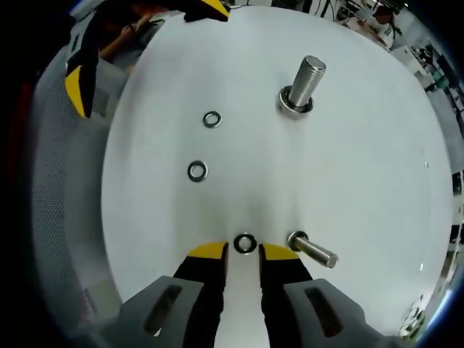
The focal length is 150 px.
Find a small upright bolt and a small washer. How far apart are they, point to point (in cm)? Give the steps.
Small upright bolt: pixel (313, 250), depth ≈ 8.4 cm
Small washer: pixel (246, 243), depth ≈ 12.3 cm
Offset across the image ≈ 4.3 cm
Depth offset = 12.3 - 8.4 = 3.9 cm
Distance = √(offset across the image² + depth offset²) = √(4.3² + 3.9²) = 5.8 cm
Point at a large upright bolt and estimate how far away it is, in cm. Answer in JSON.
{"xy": [301, 86], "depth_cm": 10.3}
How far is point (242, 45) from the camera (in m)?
0.167
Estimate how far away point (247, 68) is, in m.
0.156
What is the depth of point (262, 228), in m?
0.125
